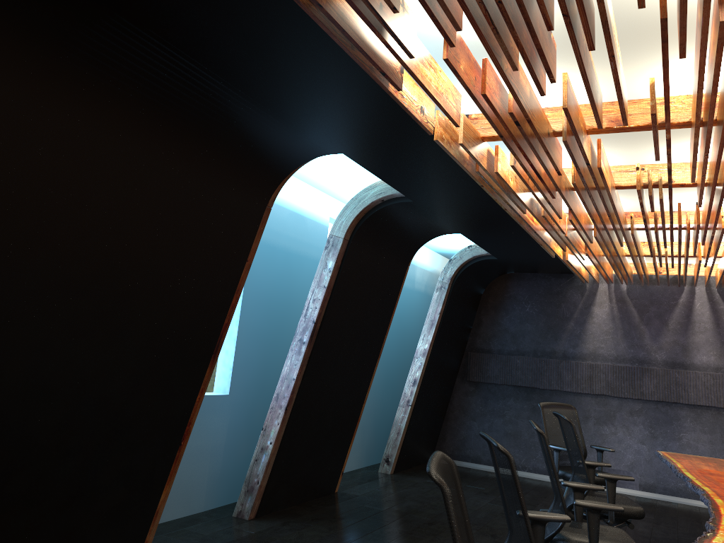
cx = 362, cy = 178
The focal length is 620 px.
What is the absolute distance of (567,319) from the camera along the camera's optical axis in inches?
380

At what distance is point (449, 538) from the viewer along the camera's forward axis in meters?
5.74

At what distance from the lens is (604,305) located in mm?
9494

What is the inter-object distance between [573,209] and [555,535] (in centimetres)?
250

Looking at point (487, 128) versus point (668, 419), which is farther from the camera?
point (668, 419)

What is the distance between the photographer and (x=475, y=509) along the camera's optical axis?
697cm

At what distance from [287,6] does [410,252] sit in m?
4.99

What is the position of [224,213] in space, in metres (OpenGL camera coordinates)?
(-1.00, -0.25, -4.53)

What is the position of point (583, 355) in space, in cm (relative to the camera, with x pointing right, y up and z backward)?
(337, -270, -942)

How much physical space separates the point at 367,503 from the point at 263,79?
5247 mm

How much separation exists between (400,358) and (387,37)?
8320mm

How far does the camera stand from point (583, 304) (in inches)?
379

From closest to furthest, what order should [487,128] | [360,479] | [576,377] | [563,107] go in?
1. [563,107]
2. [487,128]
3. [360,479]
4. [576,377]

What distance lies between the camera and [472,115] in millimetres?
4370

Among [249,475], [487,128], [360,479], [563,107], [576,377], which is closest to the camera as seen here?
[563,107]

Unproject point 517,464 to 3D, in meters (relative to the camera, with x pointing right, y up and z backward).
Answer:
(2.35, -4.34, -9.40)

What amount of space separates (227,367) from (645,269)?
5604 millimetres

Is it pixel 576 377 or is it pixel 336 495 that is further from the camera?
pixel 576 377

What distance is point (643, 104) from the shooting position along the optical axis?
3.88m

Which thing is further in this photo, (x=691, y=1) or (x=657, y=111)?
(x=657, y=111)

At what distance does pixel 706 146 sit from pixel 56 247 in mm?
3750

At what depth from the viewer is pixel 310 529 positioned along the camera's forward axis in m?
5.61

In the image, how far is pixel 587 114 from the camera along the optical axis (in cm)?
402
